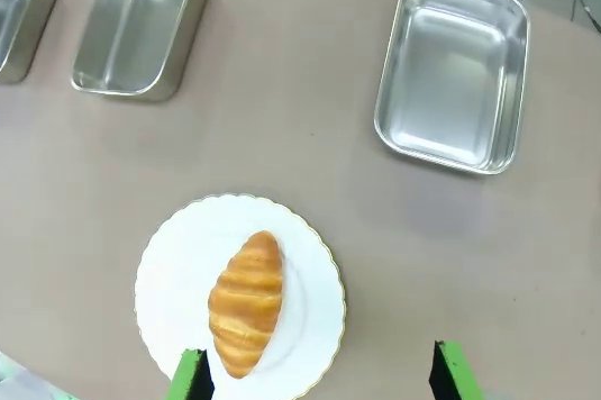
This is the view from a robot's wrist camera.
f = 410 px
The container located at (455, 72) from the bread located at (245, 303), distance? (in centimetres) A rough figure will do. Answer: 31 centimetres
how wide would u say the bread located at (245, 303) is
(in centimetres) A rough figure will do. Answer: 7 centimetres
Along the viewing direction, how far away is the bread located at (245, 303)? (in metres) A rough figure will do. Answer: 0.36 metres
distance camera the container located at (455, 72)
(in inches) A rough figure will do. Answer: 14 inches
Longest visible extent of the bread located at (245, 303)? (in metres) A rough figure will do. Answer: 0.13 metres
